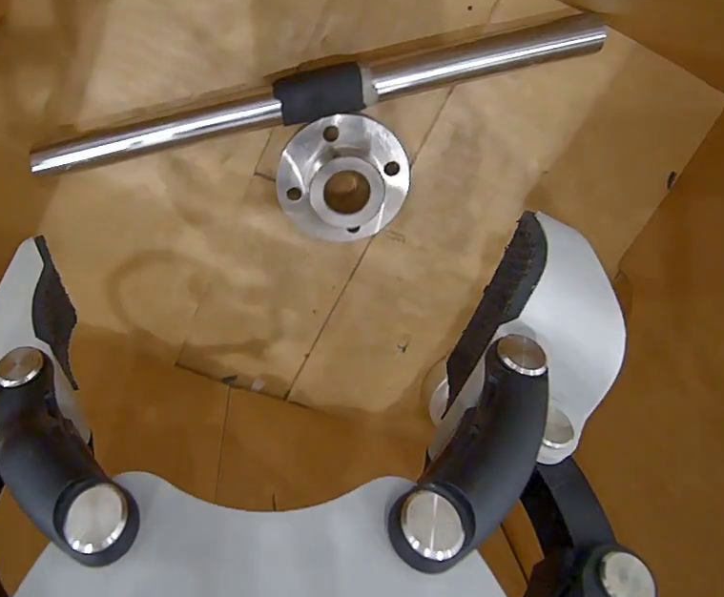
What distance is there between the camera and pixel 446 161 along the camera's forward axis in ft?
0.670

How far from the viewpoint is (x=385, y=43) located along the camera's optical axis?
0.576ft

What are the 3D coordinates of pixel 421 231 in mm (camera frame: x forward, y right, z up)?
(221, 26, 32)

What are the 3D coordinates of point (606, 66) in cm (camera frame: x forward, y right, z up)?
(19.1, 10.5, 9.8)

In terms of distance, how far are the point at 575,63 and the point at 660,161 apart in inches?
2.55

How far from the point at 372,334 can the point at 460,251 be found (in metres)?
0.062

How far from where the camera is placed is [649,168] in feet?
0.713

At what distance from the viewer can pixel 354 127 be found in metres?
0.183

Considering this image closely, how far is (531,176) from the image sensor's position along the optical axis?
21.3cm

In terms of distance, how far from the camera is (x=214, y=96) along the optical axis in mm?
178

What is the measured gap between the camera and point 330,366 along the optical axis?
0.841 feet

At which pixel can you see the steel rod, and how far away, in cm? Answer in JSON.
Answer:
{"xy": [462, 58], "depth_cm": 17.2}

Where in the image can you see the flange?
(342, 186)

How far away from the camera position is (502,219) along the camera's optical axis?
8.75 inches

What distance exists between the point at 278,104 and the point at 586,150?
0.463ft

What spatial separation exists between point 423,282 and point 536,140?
85 mm
